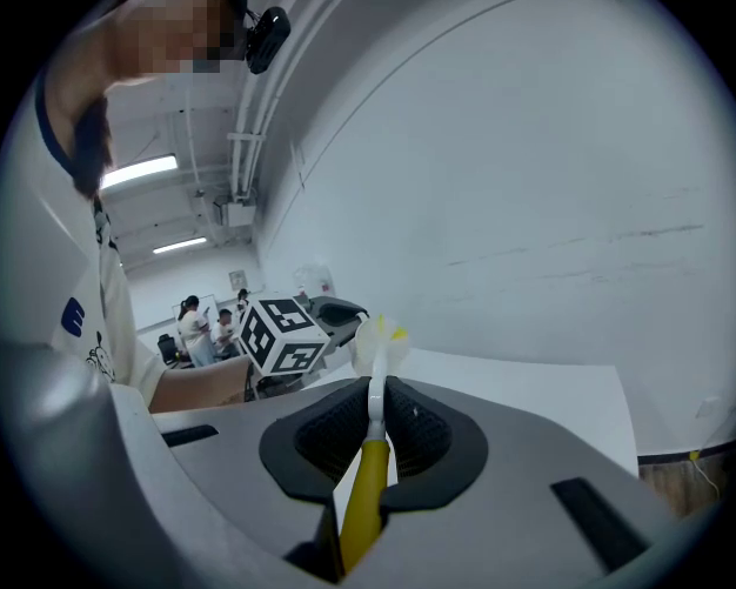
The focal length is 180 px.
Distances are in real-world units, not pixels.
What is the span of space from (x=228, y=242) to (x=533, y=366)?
19.727 feet

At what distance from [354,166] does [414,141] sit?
45.5 cm

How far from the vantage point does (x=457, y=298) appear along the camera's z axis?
2.420 feet

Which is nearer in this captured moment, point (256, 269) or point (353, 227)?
point (353, 227)

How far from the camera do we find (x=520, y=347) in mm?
566

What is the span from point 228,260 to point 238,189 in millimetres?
2830

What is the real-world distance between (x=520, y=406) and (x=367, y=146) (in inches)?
51.10

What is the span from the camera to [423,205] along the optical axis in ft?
2.39

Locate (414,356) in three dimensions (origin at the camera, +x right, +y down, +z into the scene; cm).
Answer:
(18.0, 24.5, 66.1)

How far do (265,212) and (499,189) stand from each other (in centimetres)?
345.8

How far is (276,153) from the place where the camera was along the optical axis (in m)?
1.85

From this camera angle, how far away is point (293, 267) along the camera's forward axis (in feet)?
7.41

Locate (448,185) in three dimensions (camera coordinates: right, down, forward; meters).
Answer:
(0.326, -0.449, 0.616)

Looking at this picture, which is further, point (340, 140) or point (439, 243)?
point (340, 140)

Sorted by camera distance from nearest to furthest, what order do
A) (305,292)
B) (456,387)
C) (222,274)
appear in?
(456,387) → (305,292) → (222,274)

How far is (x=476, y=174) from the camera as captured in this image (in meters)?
0.52

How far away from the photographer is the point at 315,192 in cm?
138.8

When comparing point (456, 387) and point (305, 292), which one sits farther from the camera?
point (305, 292)

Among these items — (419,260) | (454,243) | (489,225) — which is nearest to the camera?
(489,225)

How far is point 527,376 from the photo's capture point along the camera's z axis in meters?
0.35

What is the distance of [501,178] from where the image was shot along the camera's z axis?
46.1 cm

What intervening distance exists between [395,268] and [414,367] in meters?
0.55

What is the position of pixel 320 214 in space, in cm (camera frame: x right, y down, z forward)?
(-41.1, -68.0, 141.8)
